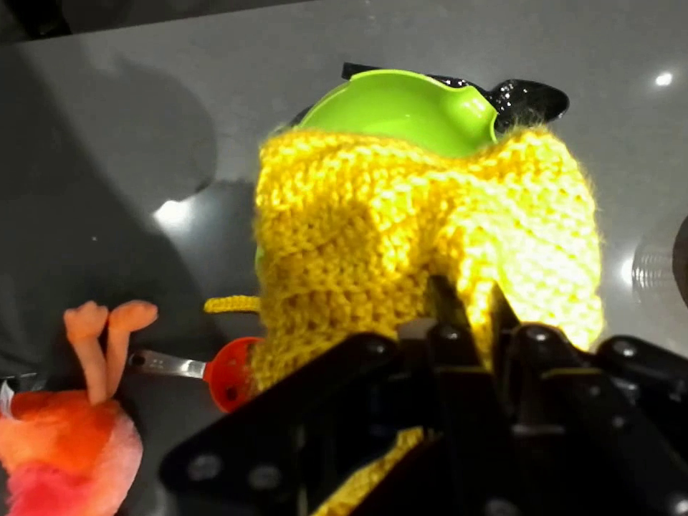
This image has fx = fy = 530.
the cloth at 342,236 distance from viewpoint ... 7.1 inches
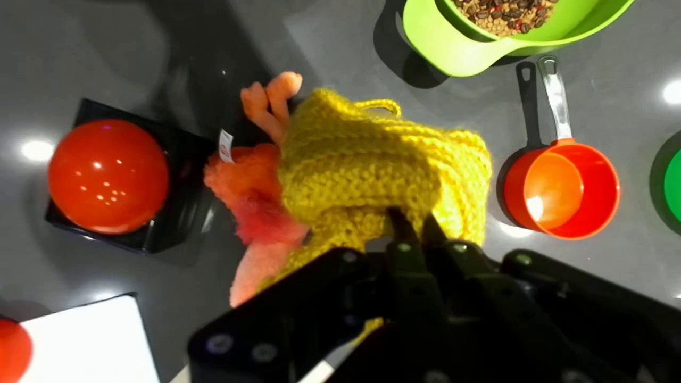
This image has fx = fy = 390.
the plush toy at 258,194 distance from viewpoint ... 13.2 inches
